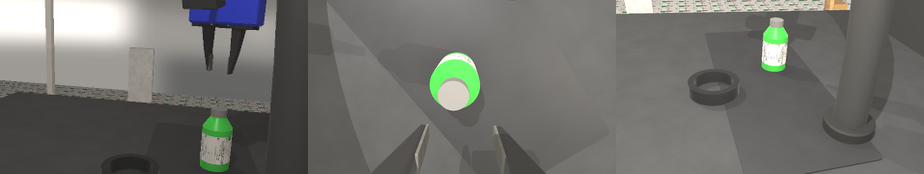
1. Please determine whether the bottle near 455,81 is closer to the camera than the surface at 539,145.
yes
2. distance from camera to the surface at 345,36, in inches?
about 11.4 inches
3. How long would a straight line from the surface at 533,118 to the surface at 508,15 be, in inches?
about 6.5 inches
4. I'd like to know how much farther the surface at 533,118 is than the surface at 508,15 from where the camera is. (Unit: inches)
about 1.7 inches
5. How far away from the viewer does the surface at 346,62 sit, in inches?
about 11.8 inches
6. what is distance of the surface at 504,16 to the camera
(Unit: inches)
about 11.0 inches
